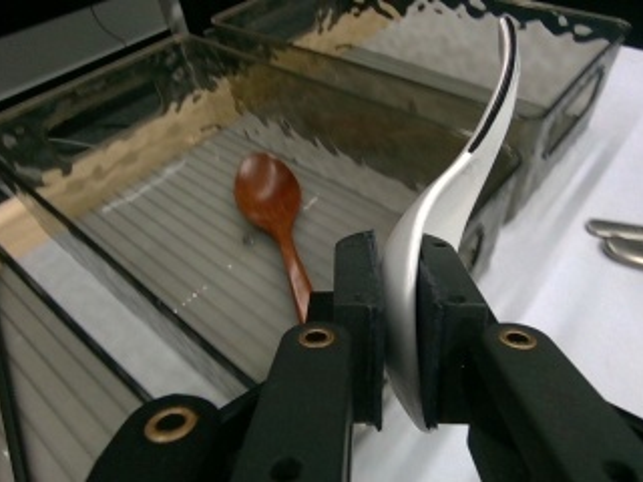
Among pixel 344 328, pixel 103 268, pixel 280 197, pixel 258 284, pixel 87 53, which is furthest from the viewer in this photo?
pixel 87 53

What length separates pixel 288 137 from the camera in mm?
313

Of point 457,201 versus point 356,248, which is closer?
point 356,248

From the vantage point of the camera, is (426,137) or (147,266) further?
(147,266)

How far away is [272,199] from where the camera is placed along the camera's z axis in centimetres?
27.4

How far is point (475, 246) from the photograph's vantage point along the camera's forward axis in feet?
0.648

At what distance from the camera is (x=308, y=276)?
25.4 cm

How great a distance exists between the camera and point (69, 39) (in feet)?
4.650

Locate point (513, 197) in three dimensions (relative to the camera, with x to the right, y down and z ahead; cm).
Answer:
(11.3, -2.5, 24.9)

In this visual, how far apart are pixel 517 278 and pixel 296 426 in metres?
0.219

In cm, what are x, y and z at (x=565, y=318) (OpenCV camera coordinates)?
(12.9, 4.1, 22.1)

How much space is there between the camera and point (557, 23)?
0.303 metres

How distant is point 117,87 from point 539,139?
0.269 m

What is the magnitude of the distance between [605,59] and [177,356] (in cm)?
30.7

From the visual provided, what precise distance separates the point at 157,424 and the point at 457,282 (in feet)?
0.180

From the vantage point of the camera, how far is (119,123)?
0.315 metres

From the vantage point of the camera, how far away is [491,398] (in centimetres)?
6.4
